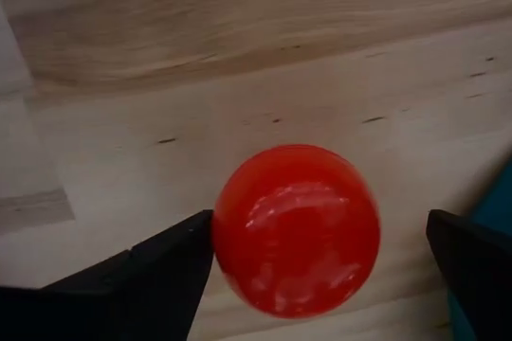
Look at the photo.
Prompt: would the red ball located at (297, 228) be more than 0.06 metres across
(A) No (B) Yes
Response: A

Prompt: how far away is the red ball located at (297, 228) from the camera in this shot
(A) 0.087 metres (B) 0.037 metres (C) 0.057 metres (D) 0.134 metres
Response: A

